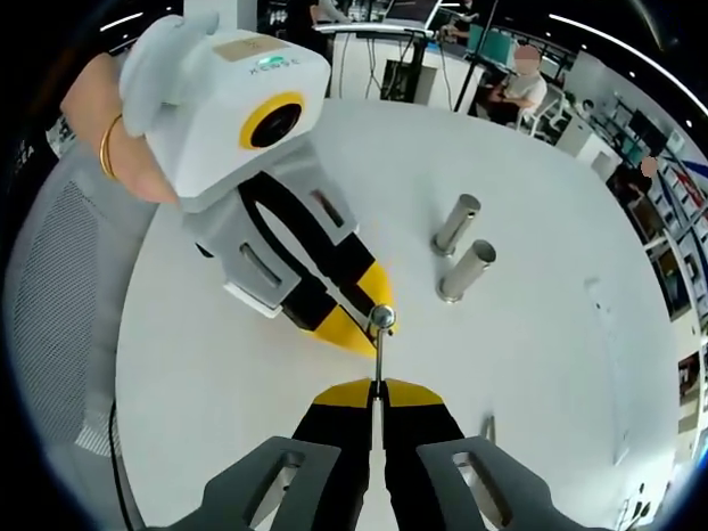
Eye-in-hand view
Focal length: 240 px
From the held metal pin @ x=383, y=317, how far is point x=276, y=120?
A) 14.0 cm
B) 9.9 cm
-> B
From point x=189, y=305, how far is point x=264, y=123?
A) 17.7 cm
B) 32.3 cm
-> A
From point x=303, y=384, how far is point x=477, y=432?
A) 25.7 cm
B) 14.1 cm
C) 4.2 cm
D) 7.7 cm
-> B
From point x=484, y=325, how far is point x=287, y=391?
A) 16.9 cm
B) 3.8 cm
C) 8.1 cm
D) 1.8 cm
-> A
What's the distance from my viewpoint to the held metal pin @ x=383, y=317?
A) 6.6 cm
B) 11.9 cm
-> B
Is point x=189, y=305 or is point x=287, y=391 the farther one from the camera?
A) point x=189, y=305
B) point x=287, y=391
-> A
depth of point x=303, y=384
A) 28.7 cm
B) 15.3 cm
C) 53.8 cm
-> B
